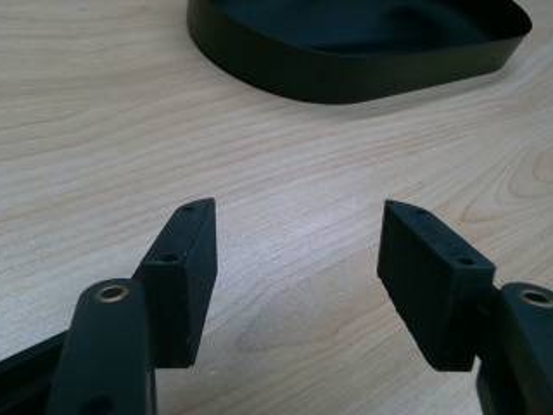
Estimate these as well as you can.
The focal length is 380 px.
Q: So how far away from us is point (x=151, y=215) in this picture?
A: 147 millimetres
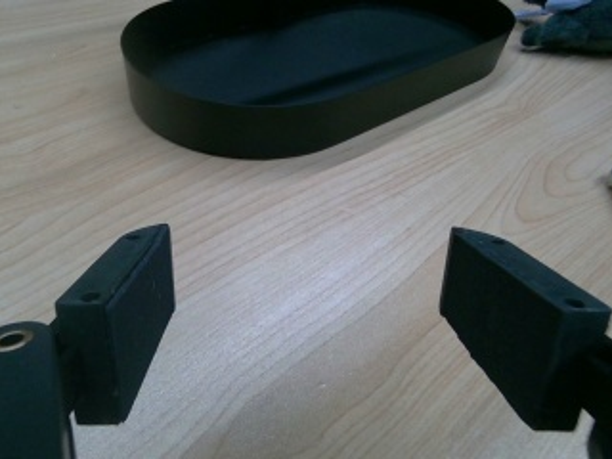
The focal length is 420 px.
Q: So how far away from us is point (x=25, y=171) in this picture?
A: 188 millimetres
